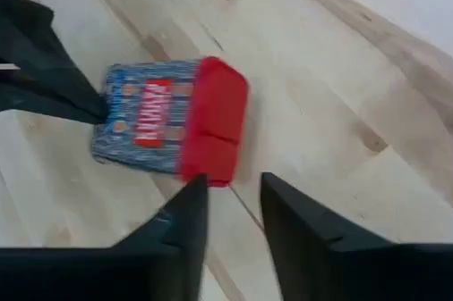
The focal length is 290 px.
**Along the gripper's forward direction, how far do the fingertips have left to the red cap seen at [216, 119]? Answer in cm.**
5.6cm.

